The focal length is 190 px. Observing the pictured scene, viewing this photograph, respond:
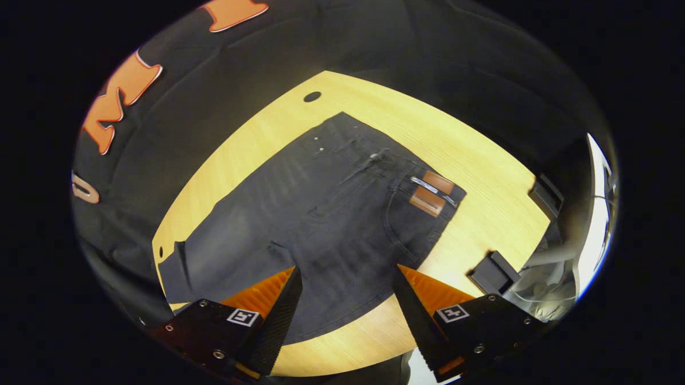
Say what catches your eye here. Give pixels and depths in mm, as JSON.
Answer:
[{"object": "waist", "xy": [425, 189], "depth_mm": 226}]

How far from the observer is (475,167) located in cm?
23.8

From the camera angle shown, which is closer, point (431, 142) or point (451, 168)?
point (451, 168)

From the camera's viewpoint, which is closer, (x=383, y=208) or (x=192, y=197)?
(x=383, y=208)

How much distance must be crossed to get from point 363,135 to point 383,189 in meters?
0.136

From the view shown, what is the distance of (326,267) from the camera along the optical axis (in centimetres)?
22.7

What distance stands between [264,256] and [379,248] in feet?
0.602

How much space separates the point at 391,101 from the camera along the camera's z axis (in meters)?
0.361

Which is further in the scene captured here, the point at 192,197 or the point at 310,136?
the point at 192,197

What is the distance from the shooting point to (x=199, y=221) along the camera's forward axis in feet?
1.330

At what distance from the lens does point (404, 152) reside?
0.281 meters

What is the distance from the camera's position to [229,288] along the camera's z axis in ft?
0.840

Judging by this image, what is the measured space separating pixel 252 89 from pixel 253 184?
1.189 ft

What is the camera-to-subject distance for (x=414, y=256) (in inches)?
8.04

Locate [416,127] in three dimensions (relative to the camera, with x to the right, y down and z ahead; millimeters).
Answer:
(139, -138, 306)

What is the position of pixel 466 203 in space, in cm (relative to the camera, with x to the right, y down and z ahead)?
(17.8, 1.8, 22.0)

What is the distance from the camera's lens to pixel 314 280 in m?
0.222

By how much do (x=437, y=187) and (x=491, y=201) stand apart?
100 millimetres
